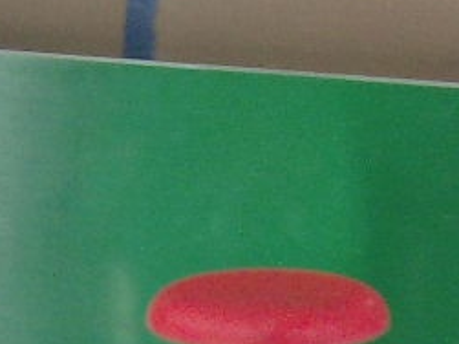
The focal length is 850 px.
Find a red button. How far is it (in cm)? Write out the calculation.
Position in the image: (249, 322)
Endpoints: (149, 323), (388, 323)
Apparent size = 388 - 149 = 239 px
Physical size ≈ 4.3 cm
Depth = focal length × physical size / apparent size = 850 × 4.3 / 239 = 15.3 cm
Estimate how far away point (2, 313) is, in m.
0.219
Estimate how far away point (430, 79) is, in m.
0.270
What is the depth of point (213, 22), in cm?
26.9
